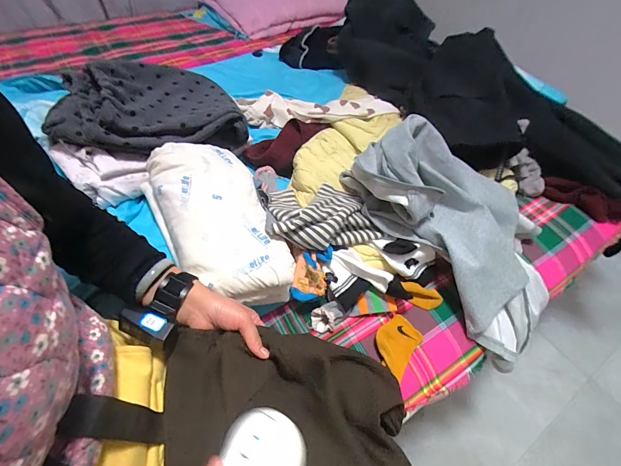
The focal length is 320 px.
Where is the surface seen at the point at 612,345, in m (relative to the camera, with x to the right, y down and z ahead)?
(1.054, 0.391, 1.115)

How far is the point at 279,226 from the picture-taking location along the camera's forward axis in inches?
19.82

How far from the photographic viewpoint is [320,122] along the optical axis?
0.81 m

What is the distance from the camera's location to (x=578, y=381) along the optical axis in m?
1.03

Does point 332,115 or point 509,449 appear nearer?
point 332,115

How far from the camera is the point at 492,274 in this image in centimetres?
54.5

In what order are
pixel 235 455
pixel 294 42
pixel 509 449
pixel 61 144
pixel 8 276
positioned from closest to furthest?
pixel 8 276, pixel 235 455, pixel 61 144, pixel 509 449, pixel 294 42

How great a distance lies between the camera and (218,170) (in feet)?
1.87

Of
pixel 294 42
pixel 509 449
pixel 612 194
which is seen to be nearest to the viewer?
pixel 612 194

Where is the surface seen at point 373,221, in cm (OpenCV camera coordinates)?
(11.6, -2.1, 58.5)

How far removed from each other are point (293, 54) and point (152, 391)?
111.8 cm

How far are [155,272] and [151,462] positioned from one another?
0.680 feet

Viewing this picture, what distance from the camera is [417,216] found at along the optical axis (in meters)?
0.53

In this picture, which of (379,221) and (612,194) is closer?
(379,221)

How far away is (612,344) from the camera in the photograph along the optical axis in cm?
111.6

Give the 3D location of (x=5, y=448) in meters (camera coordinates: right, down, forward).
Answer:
(-0.168, 0.119, 0.176)

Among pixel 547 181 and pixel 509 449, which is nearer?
pixel 547 181

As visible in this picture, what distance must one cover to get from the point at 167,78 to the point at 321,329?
62.5 cm

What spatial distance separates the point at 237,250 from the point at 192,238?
0.229 feet

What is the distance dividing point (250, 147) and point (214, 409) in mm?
549

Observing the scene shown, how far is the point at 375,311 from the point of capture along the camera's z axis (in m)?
0.55

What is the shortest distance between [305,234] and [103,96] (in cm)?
42.0

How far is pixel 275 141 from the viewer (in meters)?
0.78
